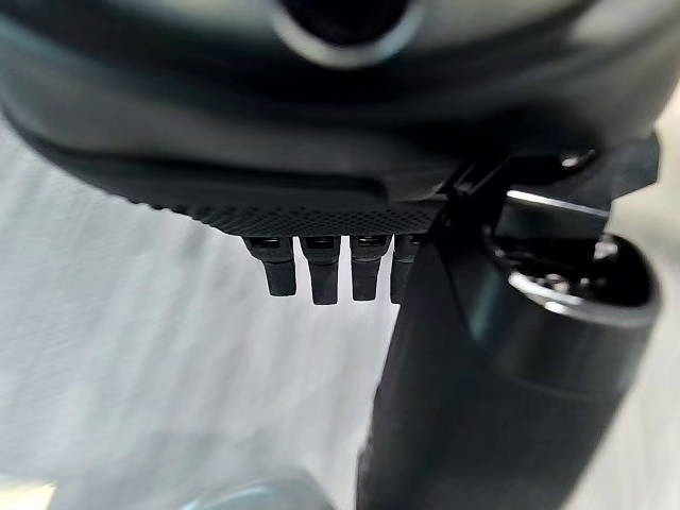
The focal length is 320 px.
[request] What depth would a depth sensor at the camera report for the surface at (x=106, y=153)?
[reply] 66 mm
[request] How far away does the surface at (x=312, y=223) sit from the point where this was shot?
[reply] 86 mm
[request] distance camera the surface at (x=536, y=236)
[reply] 61 mm
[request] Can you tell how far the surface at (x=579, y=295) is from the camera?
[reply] 64 mm
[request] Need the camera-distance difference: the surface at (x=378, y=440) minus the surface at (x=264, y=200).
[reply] 31 mm
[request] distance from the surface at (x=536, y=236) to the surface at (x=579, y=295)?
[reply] 16 mm
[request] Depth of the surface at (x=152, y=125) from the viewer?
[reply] 61 mm
